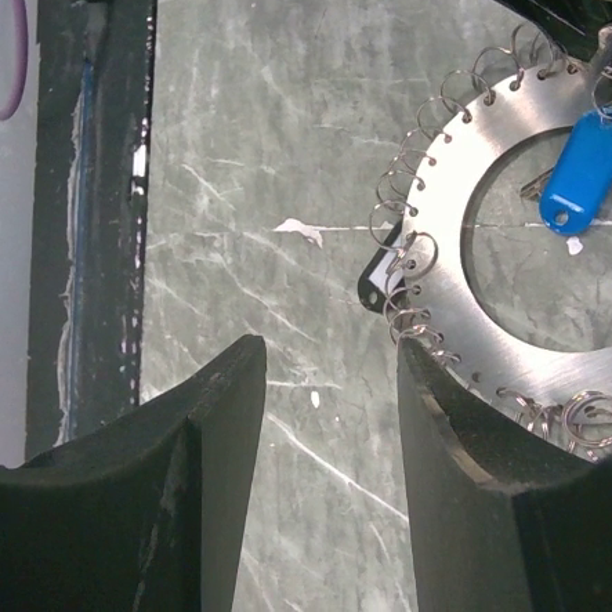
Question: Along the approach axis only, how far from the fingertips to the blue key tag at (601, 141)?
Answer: 9.7 cm

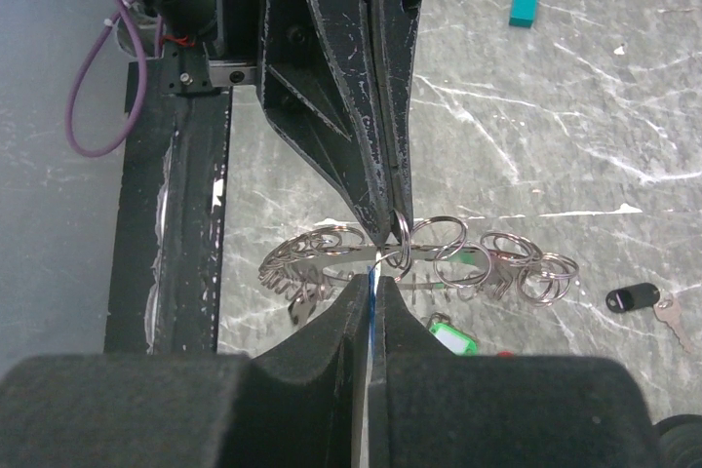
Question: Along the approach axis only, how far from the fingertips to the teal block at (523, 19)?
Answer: 39.5 cm

